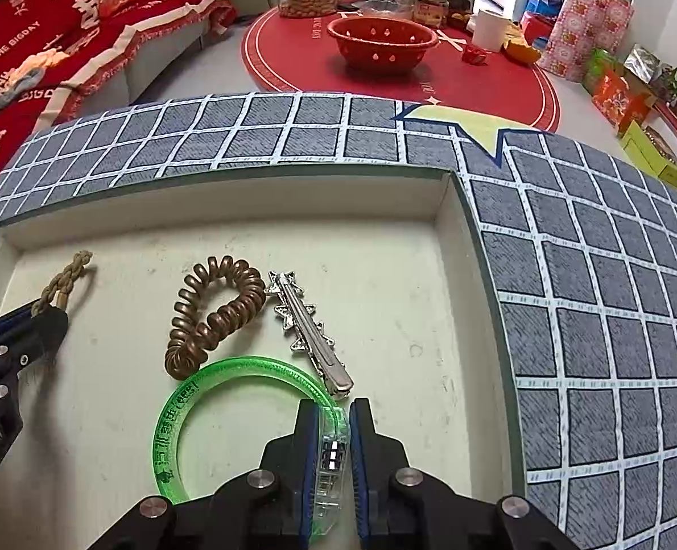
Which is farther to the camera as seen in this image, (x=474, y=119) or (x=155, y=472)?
(x=474, y=119)

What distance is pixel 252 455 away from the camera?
117 millimetres

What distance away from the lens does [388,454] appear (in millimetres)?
84

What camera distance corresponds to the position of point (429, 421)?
12.6 centimetres

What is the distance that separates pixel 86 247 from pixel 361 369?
0.570 feet

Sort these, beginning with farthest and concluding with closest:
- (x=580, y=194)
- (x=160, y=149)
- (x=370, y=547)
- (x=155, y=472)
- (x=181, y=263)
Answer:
1. (x=160, y=149)
2. (x=580, y=194)
3. (x=181, y=263)
4. (x=155, y=472)
5. (x=370, y=547)

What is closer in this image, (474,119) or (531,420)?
(531,420)

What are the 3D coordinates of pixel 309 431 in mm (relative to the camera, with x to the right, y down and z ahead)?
(-8, 45, 94)

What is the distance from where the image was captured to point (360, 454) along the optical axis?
85mm

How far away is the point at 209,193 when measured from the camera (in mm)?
161

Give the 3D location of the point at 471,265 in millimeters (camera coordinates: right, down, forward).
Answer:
(55, -5, 137)

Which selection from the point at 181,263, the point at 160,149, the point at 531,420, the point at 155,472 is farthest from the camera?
the point at 160,149

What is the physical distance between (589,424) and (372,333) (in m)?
0.117

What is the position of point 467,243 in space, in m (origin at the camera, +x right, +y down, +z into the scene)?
(0.054, -0.015, 0.141)

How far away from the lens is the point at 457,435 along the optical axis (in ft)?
0.404

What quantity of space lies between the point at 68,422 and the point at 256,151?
0.192 metres

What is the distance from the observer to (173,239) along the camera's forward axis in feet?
0.565

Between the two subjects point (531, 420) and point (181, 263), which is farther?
point (181, 263)

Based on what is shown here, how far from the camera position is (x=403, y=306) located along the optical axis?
0.153m

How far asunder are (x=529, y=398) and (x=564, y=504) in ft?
0.176

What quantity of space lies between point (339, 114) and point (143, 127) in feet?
0.547

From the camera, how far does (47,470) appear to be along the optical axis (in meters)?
0.104

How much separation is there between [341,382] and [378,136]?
6.66 inches
